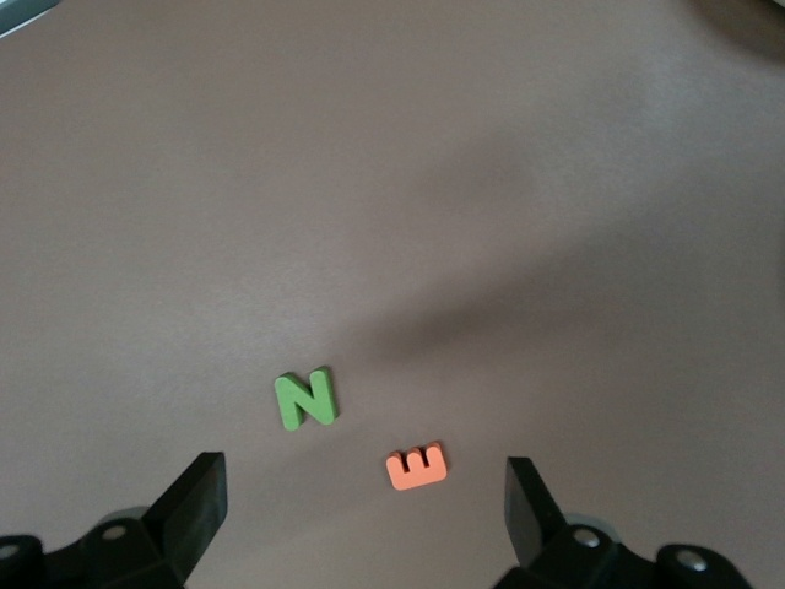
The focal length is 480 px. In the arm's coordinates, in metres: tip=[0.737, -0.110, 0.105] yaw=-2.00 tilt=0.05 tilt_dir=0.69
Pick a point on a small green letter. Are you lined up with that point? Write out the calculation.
Small green letter: pixel (296, 399)
Spot straight below the gripper: (387, 396)
Error right in the image ≈ -0.051 m
Error up in the image ≈ 0.000 m
Image right, in the arm's axes = (cos(yaw), sin(yaw)) = (cos(-2.00), sin(-2.00)) = (-0.416, -0.909)
Image up, in the arm's axes = (-sin(yaw), cos(yaw)) = (0.909, -0.416)
Move = error right × image right + error up × image up = -0.051 × (-0.416, -0.909) + 0.000 × (0.909, -0.416) = (0.021, 0.046) m
New position = tip + move = (0.737, -0.110) + (0.021, 0.046) = (0.758, -0.064) m
Distance to move = √(0.021² + 0.046²) = 0.051 m
Lined up (within 0.02 m)? 0.051 ≥ 0.02, so no
